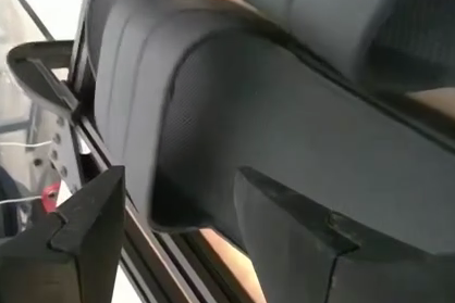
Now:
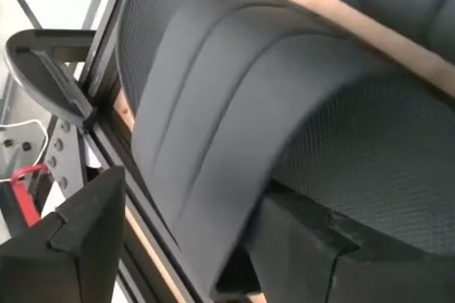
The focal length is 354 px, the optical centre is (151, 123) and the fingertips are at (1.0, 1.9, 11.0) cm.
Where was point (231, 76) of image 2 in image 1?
[137, 49]
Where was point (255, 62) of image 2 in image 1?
[150, 36]
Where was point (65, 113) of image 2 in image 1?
[57, 108]
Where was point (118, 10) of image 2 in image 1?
[85, 16]
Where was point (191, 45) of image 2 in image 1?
[118, 31]
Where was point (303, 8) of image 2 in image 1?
out of view
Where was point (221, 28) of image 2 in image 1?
[136, 16]
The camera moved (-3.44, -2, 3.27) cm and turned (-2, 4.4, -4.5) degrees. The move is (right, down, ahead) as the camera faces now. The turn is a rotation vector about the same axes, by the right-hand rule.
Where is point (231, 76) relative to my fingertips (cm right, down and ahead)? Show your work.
In image 1: (137, 49)
Lens distortion: small
Corrected for the turn = (137, 49) rotated by (2, -4.4, 4.5) degrees = (116, 34)
Disparity in x = 116 - 231 = -115 px
Pixels from centre = 116 - 151 = -35 px
Depth = (focal length * move right - pixels from centre * move ahead) / disparity = (354 * (-3.44) - (-35) * 3.27) / (-115) = (-1217.76 - (-114.45)) / (-115) = -1103.31 / (-115) = 9.6 cm
Right of the camera = (x - centre x) * depth / focal length = (231 - 151) * 9.6 / 354 = 2.2 cm
Down from the camera = (y - centre y) * depth / focal length = (76 - 123) * 9.6 / 354 = -1.3 cm
Offset = (right, down, depth) - fingertips = (2.2, -1.3, 9.6) - (1.0, 1.9, 11.0) = (1.2, -3.2, -1.4) cm
Is that point where the fingertips would close? no
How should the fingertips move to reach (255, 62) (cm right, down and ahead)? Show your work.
In image 1: (150, 36)
Lens distortion: small
Corrected for the turn = (150, 36) rotated by (2, -4.4, 4.5) degrees = (130, 22)
Disparity in x = 130 - 255 = -125 px
Pixels from centre = 130 - 151 = -21 px
Depth = (focal length * move right - pixels from centre * move ahead) / disparity = (354 * (-3.44) - (-21) * 3.27) / (-125) = (-1217.76 - (-68.67)) / (-125) = -1149.09 / (-125) = 9.2 cm
Right of the camera = (x - centre x) * depth / focal length = (255 - 151) * 9.2 / 354 = 2.7 cm
Down from the camera = (y - centre y) * depth / focal length = (62 - 123) * 9.2 / 354 = -1.6 cm
Offset = (right, down, depth) - fingertips = (2.7, -1.6, 9.2) - (1.0, 1.9, 11.0) = (1.7, -3.5, -1.8) cm
Is that point where the fingertips would close? no
